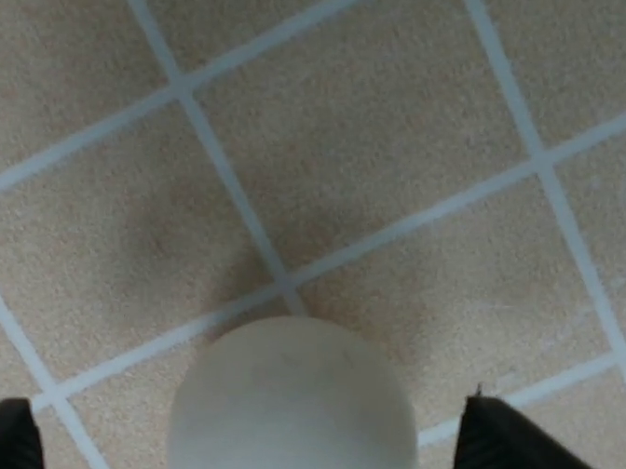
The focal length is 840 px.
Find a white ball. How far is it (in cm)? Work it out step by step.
Position in the image: (291, 415)
Opposite edges: (168, 445), (415, 445)
Size in pixels = 415 - 168 = 247 px
True size: about 3.7 cm
Depth = focal length * true size / size in pixels = 840 * 3.7 / 247 = 12.6 cm
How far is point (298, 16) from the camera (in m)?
0.136
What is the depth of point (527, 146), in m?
0.141
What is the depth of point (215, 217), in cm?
14.6
